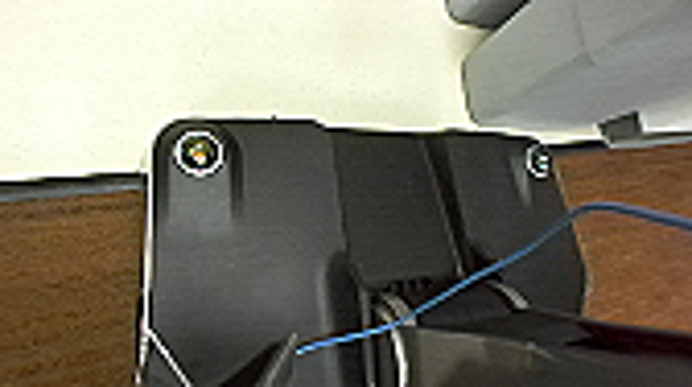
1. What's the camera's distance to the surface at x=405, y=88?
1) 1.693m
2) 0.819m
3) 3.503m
2) 0.819m
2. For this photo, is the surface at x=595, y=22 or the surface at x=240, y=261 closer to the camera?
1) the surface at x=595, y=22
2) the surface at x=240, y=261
2) the surface at x=240, y=261
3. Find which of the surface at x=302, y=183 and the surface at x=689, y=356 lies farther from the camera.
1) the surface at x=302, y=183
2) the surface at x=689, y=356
1) the surface at x=302, y=183
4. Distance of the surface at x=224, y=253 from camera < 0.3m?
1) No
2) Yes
1) No
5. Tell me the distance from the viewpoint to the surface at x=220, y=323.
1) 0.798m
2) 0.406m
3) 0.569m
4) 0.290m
2) 0.406m
